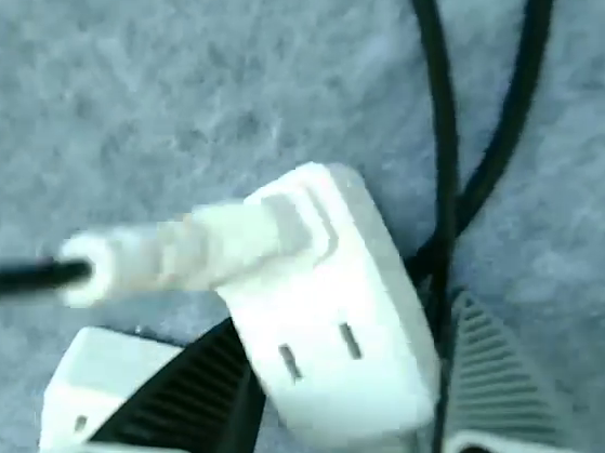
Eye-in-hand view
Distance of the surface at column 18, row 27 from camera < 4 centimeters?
No
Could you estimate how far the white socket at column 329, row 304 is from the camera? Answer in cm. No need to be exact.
9 centimeters
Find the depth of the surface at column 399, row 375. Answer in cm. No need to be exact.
9 centimeters
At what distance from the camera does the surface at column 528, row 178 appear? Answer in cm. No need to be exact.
9 centimeters
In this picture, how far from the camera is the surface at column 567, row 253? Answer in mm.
103 millimeters
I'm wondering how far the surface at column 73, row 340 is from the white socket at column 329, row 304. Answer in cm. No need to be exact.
7 centimeters
